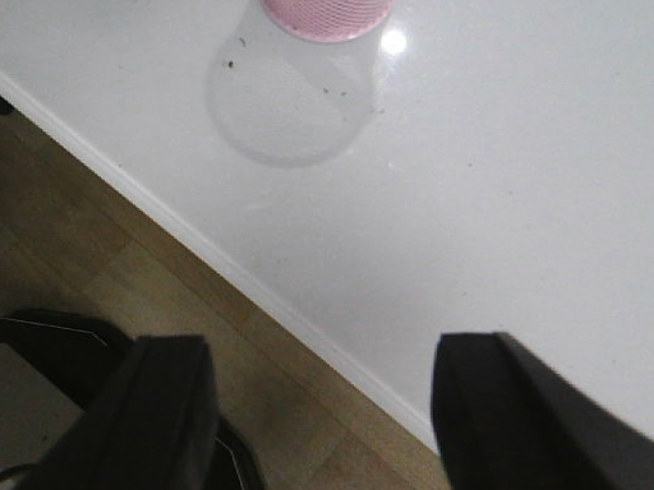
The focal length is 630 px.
Prompt: Please tell me whether the spot at (x=595, y=454) or the spot at (x=604, y=253) is farther from the camera.
Response: The spot at (x=604, y=253)

Prompt: If I'm looking through this camera, how far away is the spot at (x=644, y=96) in m?
Response: 0.354m

Prompt: Does the spot at (x=100, y=193) sit beyond the 2m mark from the camera?
Response: No

Prompt: Camera distance of the spot at (x=359, y=434) in m?
Response: 1.052m

Prompt: depth check: the spot at (x=178, y=14) vs the spot at (x=51, y=175), which is farther
Response: The spot at (x=51, y=175)

